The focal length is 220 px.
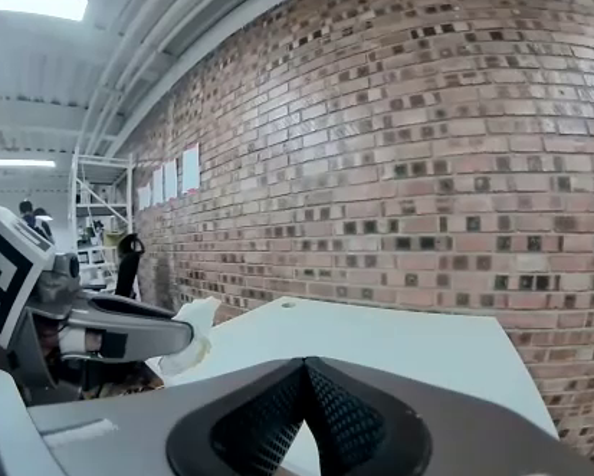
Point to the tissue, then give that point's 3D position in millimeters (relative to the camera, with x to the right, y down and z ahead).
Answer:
[194,351], at (-92, 100, 169)

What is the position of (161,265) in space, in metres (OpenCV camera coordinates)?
(-1.122, 0.216, 1.628)

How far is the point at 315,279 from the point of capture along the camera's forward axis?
843 millimetres

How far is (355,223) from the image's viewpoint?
0.74 metres

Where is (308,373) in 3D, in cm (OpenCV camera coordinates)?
(0.5, 6.6, 9.4)

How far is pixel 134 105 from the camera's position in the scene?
2.17m

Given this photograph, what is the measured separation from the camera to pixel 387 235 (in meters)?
0.69

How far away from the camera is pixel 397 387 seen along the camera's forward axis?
2.73 inches

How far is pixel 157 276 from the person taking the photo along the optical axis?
169.9 centimetres

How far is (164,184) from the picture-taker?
5.086ft

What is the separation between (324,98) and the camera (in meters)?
0.79

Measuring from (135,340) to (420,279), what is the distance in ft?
2.36

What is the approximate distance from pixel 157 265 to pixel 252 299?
117.6cm

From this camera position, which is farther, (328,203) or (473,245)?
(328,203)

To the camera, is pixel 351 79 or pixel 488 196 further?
pixel 351 79

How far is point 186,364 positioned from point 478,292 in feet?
2.45

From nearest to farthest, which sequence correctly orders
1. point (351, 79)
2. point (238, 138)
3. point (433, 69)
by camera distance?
1. point (433, 69)
2. point (351, 79)
3. point (238, 138)

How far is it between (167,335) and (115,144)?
3935 mm
